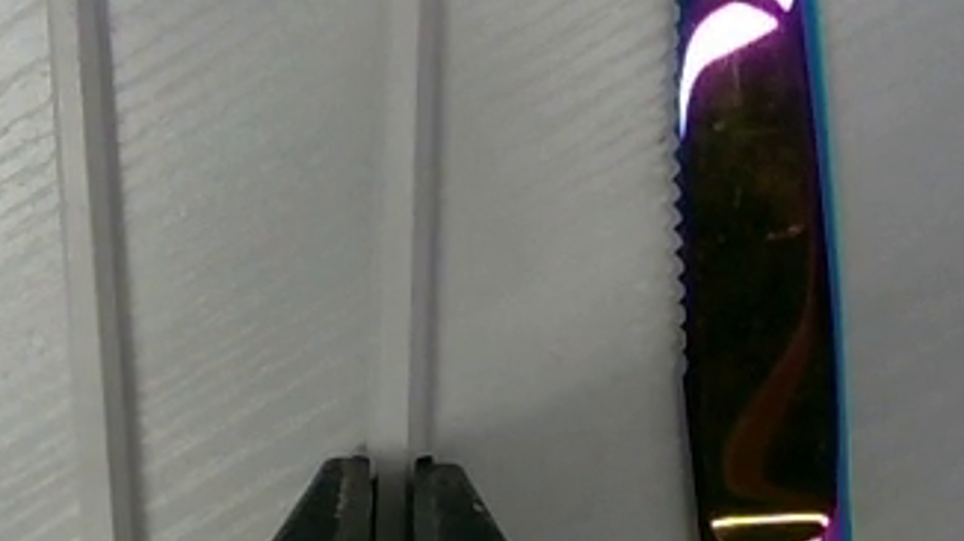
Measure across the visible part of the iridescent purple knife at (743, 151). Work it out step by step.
Real span ≈ 1.7 cm
Endpoints: (681, 155), (825, 146)
Span in pixels = √((825 − 681)² + (155 − 146)²) = 144 px
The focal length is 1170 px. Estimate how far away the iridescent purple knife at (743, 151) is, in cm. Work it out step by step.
Depth = focal length × real span / span in pixels = 1170 × 1.7 / 144 = 13.8 cm
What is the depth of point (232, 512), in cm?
15.2
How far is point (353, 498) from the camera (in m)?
0.131
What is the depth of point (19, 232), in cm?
14.7
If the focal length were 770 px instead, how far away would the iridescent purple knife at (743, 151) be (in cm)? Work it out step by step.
Depth = focal length × real span / span in pixels = 770 × 1.7 / 144 = 9.1 cm
